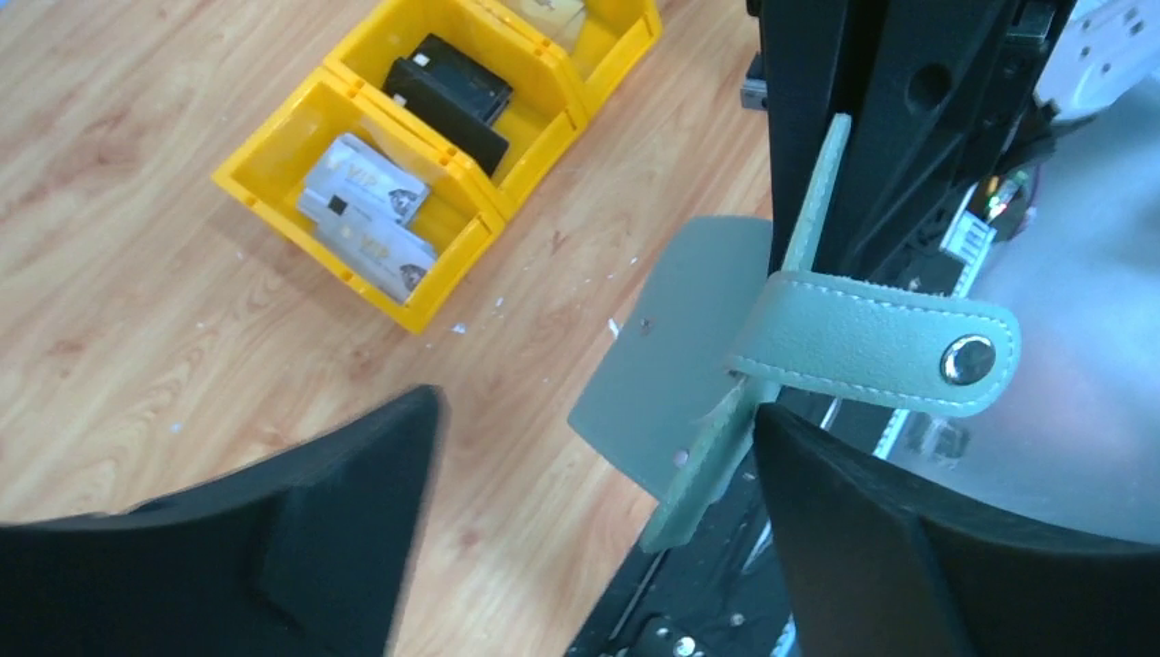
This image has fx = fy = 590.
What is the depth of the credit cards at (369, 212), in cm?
50.6
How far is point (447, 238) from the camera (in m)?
0.511
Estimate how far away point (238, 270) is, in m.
0.489
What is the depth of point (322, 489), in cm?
9.5
